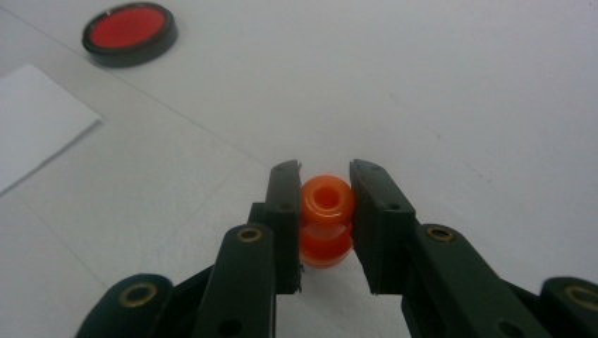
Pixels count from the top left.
depth order the orange bead at (326, 217) vs the spot at pixel (193, 230) - farther: spot at pixel (193, 230)
the spot at pixel (160, 179) z-depth (centimetres): 16.4
range to the spot at pixel (426, 192) (centimetres): 15.4
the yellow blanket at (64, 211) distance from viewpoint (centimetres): No yellow blanket in view
